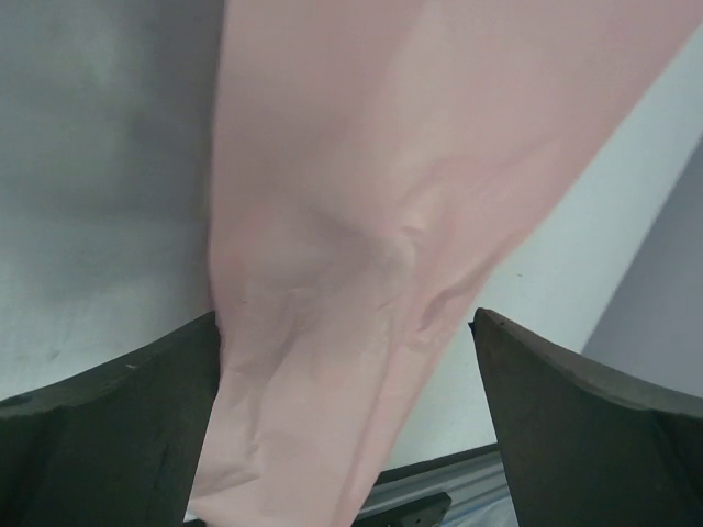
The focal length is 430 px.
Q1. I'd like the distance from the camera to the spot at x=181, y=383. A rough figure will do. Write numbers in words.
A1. Eleven centimetres

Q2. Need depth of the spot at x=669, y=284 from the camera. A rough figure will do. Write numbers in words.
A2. Forty-eight centimetres

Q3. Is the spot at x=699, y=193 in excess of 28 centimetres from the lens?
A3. Yes

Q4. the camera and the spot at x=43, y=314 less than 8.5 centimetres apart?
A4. No

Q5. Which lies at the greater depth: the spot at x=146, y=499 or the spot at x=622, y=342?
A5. The spot at x=622, y=342

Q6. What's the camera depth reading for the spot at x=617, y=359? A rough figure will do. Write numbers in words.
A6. Fifty-one centimetres

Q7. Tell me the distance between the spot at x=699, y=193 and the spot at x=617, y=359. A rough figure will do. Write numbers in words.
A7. Twenty-one centimetres

